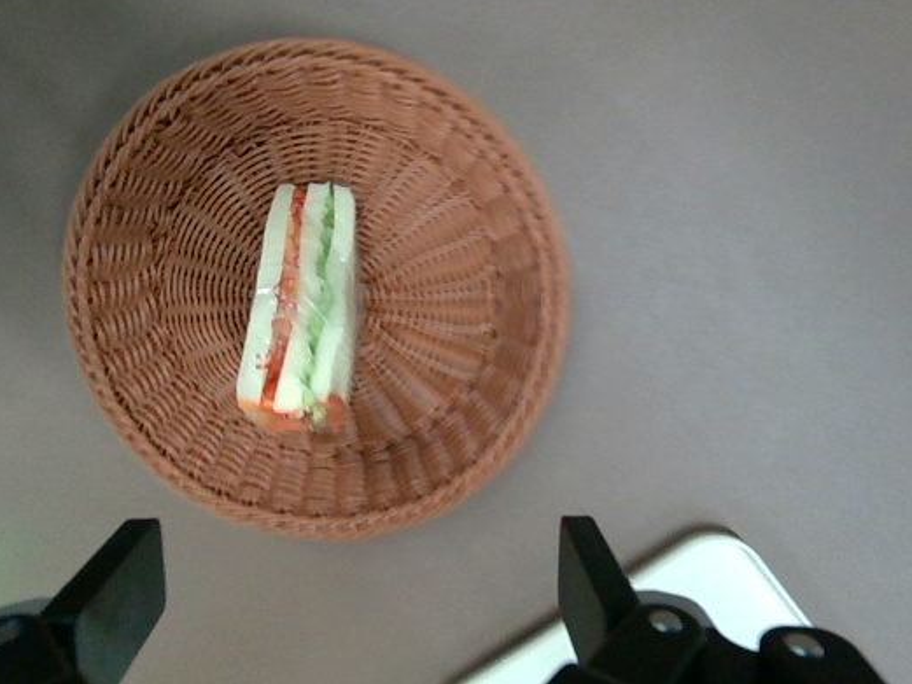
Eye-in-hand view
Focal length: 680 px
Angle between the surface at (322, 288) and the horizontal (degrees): 50
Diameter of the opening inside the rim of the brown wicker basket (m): 0.273
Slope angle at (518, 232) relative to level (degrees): 61
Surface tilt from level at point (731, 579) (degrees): 3
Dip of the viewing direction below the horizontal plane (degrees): 74
